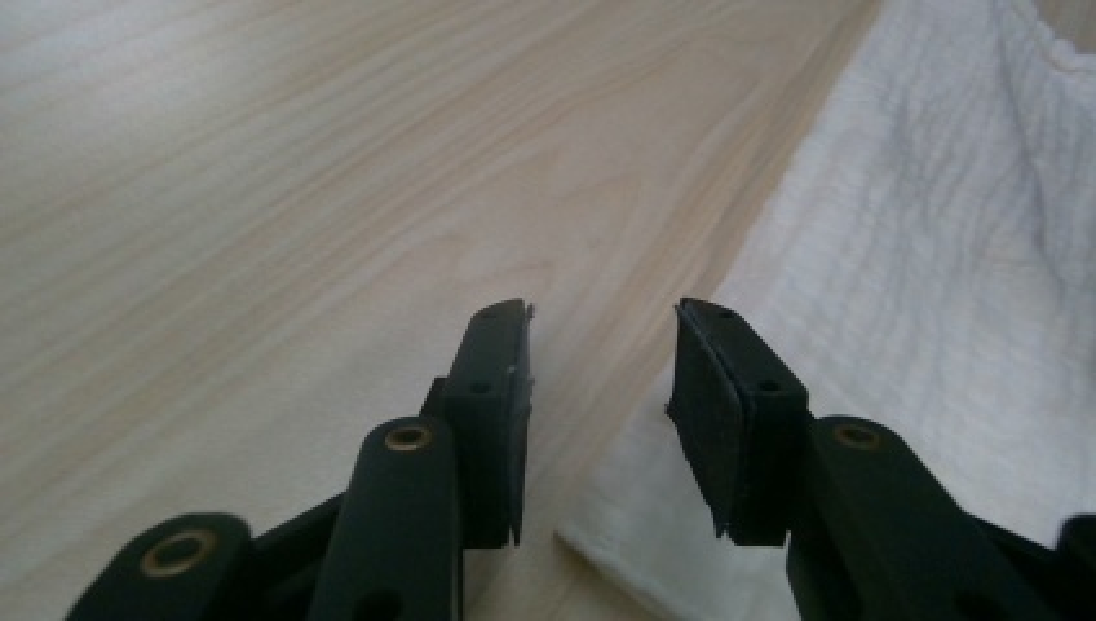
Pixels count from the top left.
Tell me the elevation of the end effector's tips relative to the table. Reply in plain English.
The tool tip's height over the table is 1.6 cm.
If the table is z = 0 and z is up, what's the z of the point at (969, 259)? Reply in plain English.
Measured up from the table, the point at (969, 259) is at 0.0 cm.
